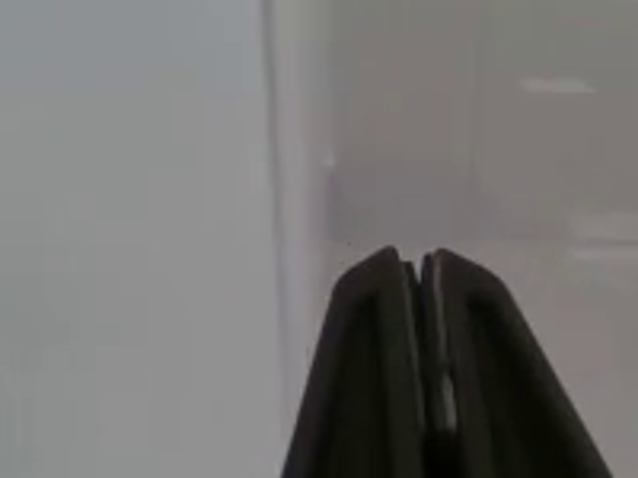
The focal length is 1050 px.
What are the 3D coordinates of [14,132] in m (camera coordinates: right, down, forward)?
(-0.181, -0.062, 0.630)

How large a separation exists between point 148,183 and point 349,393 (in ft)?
1.831

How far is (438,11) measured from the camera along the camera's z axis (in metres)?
1.172

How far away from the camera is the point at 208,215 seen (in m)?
0.654

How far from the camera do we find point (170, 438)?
759 millimetres

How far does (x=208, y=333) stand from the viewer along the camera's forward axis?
702 mm

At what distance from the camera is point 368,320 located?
4.26 inches

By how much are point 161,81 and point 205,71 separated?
27 mm

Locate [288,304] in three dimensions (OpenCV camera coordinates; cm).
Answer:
(-2.0, 4.6, 69.8)

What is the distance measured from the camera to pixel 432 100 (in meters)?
1.232

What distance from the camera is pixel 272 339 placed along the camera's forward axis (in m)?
0.702

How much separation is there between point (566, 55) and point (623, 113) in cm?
10.6

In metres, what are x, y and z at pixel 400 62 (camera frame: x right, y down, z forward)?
(0.094, -0.200, 1.208)

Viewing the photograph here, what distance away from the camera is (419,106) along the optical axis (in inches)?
48.73

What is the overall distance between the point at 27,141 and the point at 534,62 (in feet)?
2.370

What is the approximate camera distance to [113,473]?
787mm
